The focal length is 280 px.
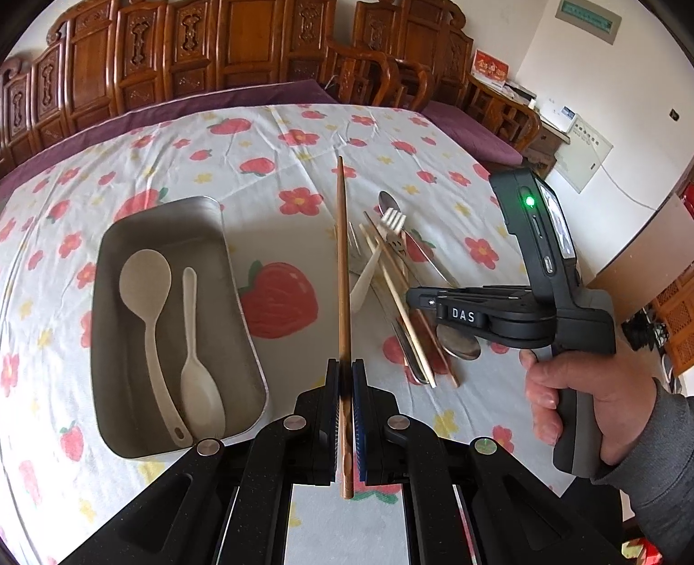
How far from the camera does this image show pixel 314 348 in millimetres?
223

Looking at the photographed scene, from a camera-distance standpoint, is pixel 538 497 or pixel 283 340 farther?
pixel 283 340

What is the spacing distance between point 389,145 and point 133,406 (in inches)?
20.76

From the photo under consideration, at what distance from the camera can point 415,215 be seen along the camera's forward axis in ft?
1.160

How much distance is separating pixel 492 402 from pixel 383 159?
38.6cm

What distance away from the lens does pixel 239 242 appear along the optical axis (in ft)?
0.891

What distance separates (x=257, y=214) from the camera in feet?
0.981

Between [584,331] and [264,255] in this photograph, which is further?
[264,255]

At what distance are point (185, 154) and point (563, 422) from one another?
0.548 metres

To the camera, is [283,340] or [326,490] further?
[283,340]

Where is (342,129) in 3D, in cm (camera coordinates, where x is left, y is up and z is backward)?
(0.7, 29.2, -47.6)

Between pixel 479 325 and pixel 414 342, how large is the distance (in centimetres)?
8.5

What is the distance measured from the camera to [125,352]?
0.177 meters

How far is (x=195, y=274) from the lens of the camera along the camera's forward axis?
23.7cm

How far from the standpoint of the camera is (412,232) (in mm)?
332

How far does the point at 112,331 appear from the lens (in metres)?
0.165

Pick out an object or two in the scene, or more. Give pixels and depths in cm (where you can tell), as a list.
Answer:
- dark brown chopstick (343, 262)
- large cream spoon (145, 280): 19.9 cm
- steel tray (108, 244): 18.3 cm

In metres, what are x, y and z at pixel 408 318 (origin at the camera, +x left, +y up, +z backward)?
(-0.056, -0.032, -0.247)
